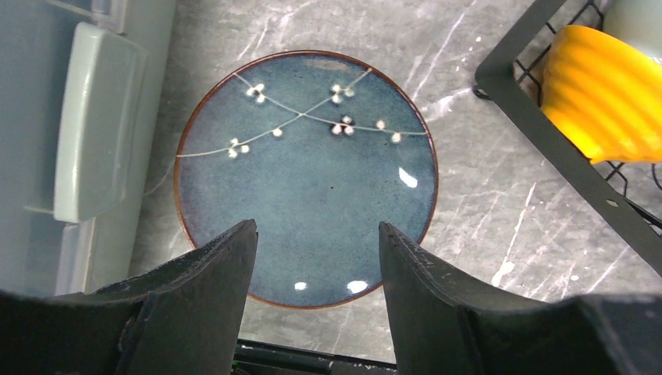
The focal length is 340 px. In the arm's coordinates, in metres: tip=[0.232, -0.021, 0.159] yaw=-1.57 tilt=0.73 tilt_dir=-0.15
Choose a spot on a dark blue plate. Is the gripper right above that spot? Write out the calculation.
Dark blue plate: pixel (307, 158)
Spot straight below the gripper: (301, 182)
Offset right in the image ≈ 0.004 m
Offset up in the image ≈ 0.020 m
Image right, in the arm's axes = (cos(yaw), sin(yaw)) = (cos(-1.57), sin(-1.57)) = (0.001, -1.000)
Image up, in the arm's axes = (-sin(yaw), cos(yaw)) = (1.000, 0.001)
Move = offset right * image right + offset up * image up = 0.004 * (0.001, -1.000) + 0.020 * (1.000, 0.001) = (0.020, -0.004) m
Target = tip + move = (0.232, -0.021) + (0.020, -0.004) = (0.252, -0.025) m
Distance to move = sqrt(0.020^2 + (-0.004)^2) = 0.02040 m
Lined up (within 0.02 m)? 0.02040 >= 0.02, so no
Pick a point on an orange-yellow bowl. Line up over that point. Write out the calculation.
Orange-yellow bowl: pixel (600, 78)
Spot straight below the gripper: (301, 182)
Offset right in the image ≈ 0.179 m
Offset up in the image ≈ 0.077 m
Image right, in the arm's axes = (cos(yaw), sin(yaw)) = (cos(-1.57), sin(-1.57)) = (0.001, -1.000)
Image up, in the arm's axes = (-sin(yaw), cos(yaw)) = (1.000, 0.001)
Move = offset right * image right + offset up * image up = 0.179 * (0.001, -1.000) + 0.077 * (1.000, 0.001) = (0.077, -0.179) m
Target = tip + move = (0.232, -0.021) + (0.077, -0.179) = (0.309, -0.200) m
Distance to move = sqrt(0.077^2 + (-0.179)^2) = 0.195 m
Already lined up (within 0.02 m)? 0.195 >= 0.02, so no
